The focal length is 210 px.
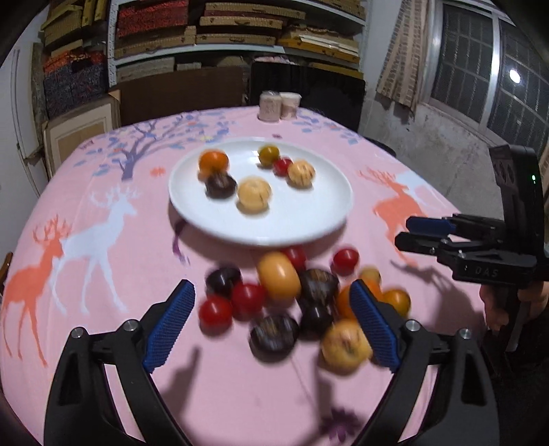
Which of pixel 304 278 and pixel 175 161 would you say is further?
pixel 175 161

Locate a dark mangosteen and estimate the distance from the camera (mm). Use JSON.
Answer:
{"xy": [221, 185], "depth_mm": 268}

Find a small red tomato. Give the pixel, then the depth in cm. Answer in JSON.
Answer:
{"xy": [282, 165], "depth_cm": 32.6}

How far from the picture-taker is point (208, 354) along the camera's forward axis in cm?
14.6

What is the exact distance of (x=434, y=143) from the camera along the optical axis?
3.570 ft

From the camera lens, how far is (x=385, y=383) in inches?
5.03

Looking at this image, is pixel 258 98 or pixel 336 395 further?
pixel 258 98

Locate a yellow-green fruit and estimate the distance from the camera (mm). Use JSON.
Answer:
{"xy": [268, 154], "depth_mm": 334}

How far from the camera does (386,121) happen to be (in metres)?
1.415

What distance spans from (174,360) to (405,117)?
183.9 centimetres

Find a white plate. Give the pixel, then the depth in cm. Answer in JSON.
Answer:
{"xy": [308, 222], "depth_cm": 26.7}

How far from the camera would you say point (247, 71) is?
1140 mm

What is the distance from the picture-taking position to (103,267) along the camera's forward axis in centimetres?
18.3

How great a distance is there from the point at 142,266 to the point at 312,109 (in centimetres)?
158.7

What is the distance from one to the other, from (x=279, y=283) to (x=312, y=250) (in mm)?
86

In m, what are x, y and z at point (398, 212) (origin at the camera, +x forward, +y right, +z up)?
(0.319, 0.220, 0.024)

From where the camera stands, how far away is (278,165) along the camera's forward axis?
32.8 cm

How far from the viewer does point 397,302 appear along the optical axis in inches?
6.43

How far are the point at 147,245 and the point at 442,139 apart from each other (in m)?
1.681

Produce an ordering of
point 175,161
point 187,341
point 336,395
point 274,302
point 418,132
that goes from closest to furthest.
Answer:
point 336,395
point 187,341
point 274,302
point 175,161
point 418,132

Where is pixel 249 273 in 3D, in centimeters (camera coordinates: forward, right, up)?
(21.2, -2.2, -4.8)
